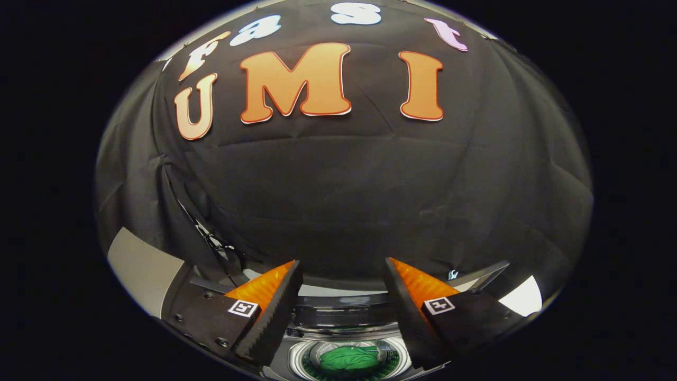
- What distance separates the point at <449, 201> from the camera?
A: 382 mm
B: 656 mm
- B
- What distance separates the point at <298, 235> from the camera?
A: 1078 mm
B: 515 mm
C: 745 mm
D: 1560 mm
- C
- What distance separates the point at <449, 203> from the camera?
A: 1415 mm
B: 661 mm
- B
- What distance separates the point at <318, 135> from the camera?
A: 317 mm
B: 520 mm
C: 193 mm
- B
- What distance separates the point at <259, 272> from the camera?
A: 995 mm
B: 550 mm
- A
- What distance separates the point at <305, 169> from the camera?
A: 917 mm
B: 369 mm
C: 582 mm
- C
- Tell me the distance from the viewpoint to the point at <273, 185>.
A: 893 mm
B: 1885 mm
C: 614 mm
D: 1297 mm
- C
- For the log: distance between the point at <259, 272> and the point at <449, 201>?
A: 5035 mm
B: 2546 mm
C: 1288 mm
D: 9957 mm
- C
